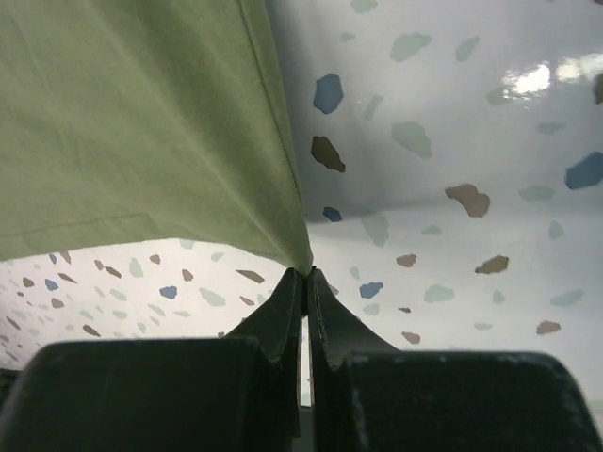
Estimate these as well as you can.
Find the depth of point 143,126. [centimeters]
About 18 centimeters
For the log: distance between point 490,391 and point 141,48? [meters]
About 0.17 meters
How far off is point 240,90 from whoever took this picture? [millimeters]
About 149 millimeters
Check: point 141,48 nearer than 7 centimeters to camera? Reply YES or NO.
NO
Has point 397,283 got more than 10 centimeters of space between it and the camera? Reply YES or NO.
YES
